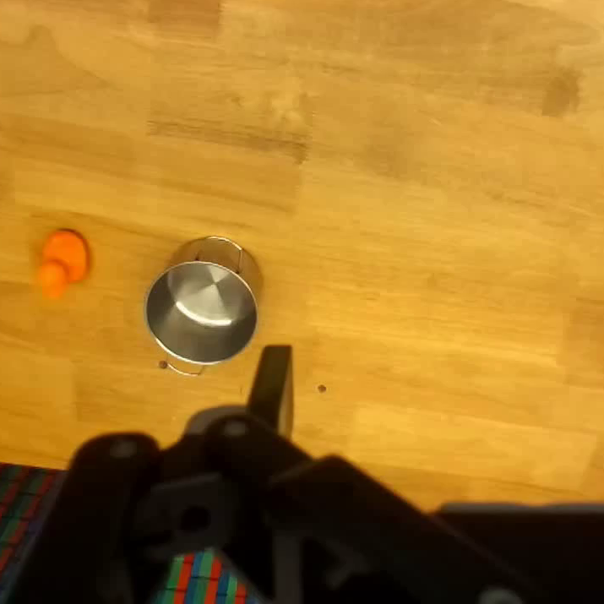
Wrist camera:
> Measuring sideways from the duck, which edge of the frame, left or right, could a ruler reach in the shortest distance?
left
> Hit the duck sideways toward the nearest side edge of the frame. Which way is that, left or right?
left
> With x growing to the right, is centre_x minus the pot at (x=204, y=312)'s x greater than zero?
yes
